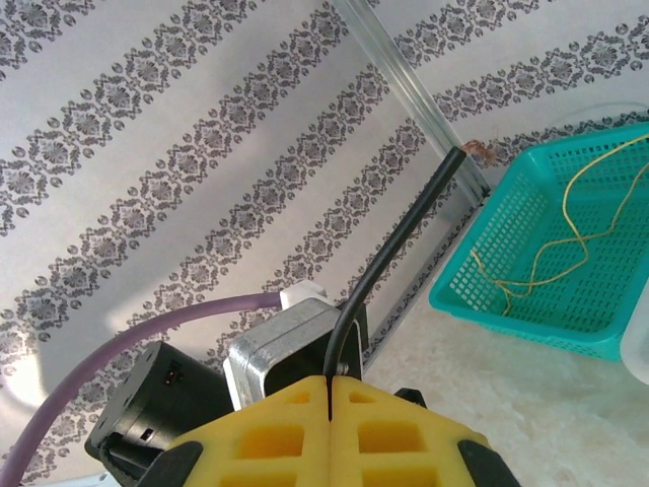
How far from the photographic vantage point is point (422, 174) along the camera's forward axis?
2.827 feet

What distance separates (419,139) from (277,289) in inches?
17.20

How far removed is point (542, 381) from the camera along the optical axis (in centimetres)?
50.7

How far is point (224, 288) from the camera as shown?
686 mm

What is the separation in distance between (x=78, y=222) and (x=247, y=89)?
0.339 meters

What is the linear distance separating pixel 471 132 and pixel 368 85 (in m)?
0.233

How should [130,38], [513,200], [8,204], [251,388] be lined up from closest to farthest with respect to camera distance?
[251,388], [8,204], [130,38], [513,200]

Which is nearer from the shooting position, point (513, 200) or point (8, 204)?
point (8, 204)

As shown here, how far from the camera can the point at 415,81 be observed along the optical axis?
79.3 cm

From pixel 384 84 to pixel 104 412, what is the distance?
75.6 cm

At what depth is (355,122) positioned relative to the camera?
2.539 ft

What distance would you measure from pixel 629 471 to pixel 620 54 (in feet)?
1.676

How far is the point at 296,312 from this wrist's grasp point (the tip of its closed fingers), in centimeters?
5.4

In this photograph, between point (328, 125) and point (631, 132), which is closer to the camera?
point (631, 132)

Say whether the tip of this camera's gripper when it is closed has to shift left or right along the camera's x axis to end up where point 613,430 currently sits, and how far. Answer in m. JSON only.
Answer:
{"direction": "right", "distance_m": 0.307}

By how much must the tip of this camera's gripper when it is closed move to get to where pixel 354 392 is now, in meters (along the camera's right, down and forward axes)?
(0.005, -0.006, -0.011)

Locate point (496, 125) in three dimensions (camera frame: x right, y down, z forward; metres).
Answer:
(0.329, -0.234, 0.759)

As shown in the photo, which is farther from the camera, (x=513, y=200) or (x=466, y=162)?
(x=466, y=162)

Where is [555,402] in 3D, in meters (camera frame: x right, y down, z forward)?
(0.280, 0.187, 0.479)

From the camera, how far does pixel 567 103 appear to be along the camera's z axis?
0.633 meters

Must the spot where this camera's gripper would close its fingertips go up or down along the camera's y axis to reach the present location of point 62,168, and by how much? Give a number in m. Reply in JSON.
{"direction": "up", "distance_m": 0.147}

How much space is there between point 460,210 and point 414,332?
1.134ft

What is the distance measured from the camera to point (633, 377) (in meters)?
0.441

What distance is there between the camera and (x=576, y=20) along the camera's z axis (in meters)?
0.534

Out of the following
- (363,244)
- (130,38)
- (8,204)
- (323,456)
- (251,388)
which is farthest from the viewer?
(363,244)

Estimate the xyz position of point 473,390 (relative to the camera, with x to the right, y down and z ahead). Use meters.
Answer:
(0.211, 0.203, 0.565)

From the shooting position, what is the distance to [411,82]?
794 millimetres
